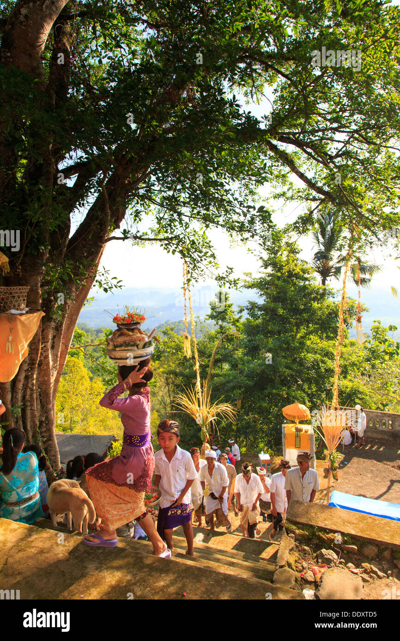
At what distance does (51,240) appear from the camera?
5641 mm

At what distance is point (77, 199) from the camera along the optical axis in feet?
19.6

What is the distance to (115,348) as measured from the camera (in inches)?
128

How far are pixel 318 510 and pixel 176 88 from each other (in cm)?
590

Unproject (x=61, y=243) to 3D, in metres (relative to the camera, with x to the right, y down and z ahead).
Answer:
(-2.12, -1.18, 5.65)

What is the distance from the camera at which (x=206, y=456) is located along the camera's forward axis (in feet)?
19.1

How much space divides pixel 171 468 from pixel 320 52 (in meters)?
6.09

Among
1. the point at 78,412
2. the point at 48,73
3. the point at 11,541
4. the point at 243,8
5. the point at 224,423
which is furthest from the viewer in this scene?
the point at 78,412

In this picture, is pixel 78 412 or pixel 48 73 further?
pixel 78 412

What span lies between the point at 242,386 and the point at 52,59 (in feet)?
42.4

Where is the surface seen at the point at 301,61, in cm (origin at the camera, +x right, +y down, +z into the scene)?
(151, -383, 548)

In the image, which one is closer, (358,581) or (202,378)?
(358,581)

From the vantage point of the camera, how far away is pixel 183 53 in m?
5.20

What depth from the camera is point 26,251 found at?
15.9 feet

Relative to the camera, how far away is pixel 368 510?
6441 mm

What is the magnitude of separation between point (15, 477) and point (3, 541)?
2.27 ft

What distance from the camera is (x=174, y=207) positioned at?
688cm

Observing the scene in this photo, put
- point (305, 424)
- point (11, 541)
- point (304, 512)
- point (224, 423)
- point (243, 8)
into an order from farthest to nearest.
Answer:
point (224, 423) → point (305, 424) → point (243, 8) → point (304, 512) → point (11, 541)

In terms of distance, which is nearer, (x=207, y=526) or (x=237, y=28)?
(x=237, y=28)

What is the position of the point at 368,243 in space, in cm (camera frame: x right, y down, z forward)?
(346, -159, 759)

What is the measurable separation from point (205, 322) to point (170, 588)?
1900cm

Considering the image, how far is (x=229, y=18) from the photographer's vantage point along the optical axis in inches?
221

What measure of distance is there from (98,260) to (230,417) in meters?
9.91
